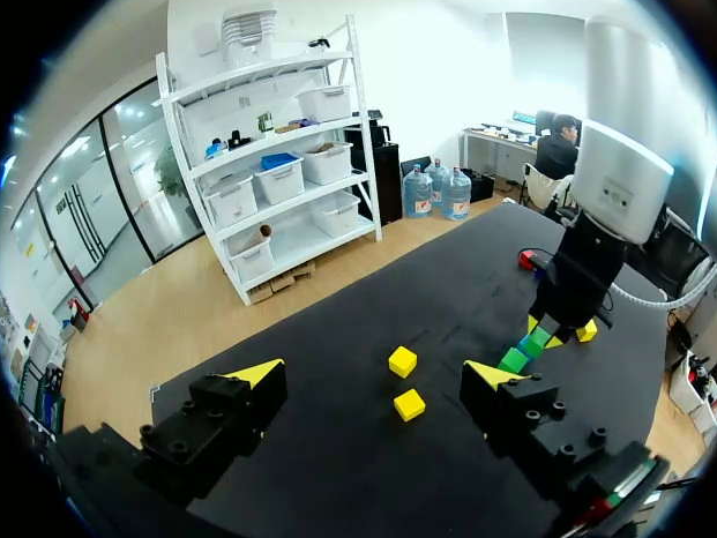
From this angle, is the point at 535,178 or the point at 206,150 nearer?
the point at 206,150

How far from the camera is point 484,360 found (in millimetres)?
321

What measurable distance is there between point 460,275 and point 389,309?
17.1 cm

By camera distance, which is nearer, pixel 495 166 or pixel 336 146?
pixel 336 146

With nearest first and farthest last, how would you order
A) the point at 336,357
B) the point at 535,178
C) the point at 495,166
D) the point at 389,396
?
the point at 389,396
the point at 336,357
the point at 535,178
the point at 495,166

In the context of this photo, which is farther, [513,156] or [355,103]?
[513,156]

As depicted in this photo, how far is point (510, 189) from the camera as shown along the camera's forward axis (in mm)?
2276

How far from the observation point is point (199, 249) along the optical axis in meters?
2.290

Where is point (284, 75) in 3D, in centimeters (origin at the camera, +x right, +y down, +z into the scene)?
(-54.9, -137.8, 126.7)

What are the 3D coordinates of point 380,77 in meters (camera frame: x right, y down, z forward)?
(0.160, -1.650, 1.613)

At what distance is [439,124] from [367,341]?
2460mm

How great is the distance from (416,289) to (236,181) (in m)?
1.217

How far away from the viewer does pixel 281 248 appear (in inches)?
66.55

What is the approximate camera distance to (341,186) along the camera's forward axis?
58.96 inches

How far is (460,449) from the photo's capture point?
227 millimetres

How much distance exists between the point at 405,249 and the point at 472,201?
997 mm

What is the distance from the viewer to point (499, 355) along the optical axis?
32.1 centimetres

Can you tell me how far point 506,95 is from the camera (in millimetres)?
1903

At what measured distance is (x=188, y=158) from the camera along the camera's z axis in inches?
47.83

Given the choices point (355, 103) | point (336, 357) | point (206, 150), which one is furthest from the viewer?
point (355, 103)

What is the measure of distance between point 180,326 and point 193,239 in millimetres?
1598

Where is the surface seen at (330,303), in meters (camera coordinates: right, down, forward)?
(-0.054, 0.066, 0.466)

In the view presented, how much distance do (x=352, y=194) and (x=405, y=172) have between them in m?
0.627
